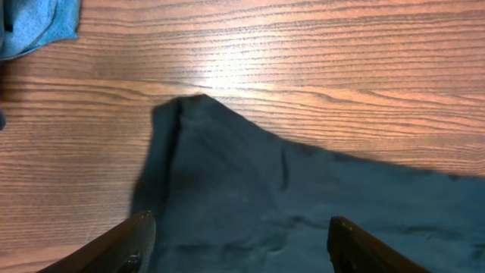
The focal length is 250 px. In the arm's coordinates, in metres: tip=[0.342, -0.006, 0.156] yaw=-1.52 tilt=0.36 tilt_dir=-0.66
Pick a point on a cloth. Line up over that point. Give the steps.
Cloth: at (243, 190)
Spot straight below the gripper: (204, 141)
Gap right in the image ~ 0.042 m
Gap up in the image ~ -0.057 m
Image right, in the arm's axes = (cos(yaw), sin(yaw)) = (cos(-1.52), sin(-1.52)) = (0.051, -0.999)
Image up, in the arm's axes = (-sin(yaw), cos(yaw)) = (0.999, 0.051)
Move = gap right * image right + gap up * image up = 0.042 * (0.051, -0.999) + (-0.057) * (0.999, 0.051) = (-0.055, -0.045) m
Target = tip + move = (0.342, -0.006) + (-0.055, -0.045) = (0.287, -0.051) m
Length of the move = sqrt((-0.055)**2 + (-0.045)**2) = 0.071 m
Lined up before moving (within 0.02 m)? 0.071 >= 0.02, so no
